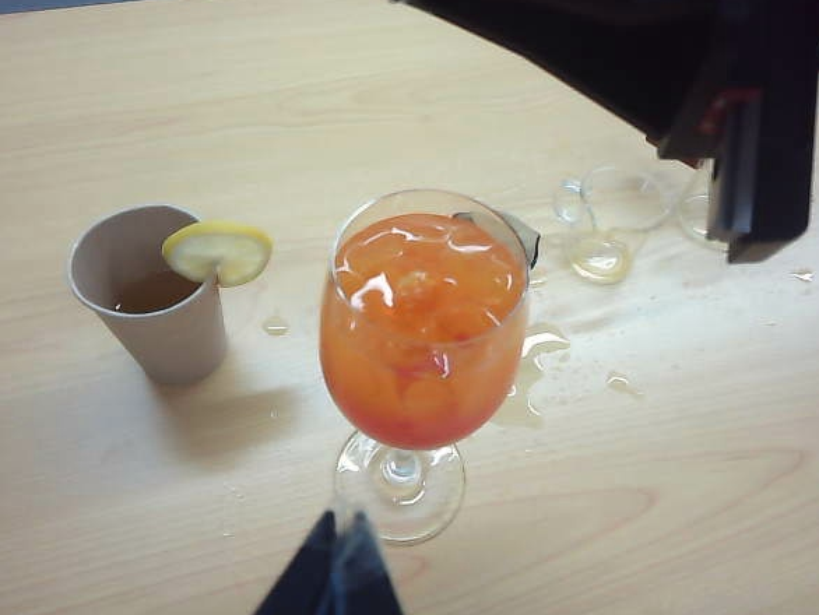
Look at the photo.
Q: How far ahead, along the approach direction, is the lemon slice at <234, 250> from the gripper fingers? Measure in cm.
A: 22.8 cm
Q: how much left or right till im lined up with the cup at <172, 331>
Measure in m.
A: left: 0.113 m
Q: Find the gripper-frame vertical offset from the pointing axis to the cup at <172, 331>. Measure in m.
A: down: 0.103 m
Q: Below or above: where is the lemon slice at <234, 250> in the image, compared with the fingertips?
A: above
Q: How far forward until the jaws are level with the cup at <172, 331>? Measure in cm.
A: 21.2 cm
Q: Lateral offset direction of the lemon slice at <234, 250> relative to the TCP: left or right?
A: left
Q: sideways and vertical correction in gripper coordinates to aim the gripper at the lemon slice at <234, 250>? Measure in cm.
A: left: 8.0 cm, down: 6.4 cm
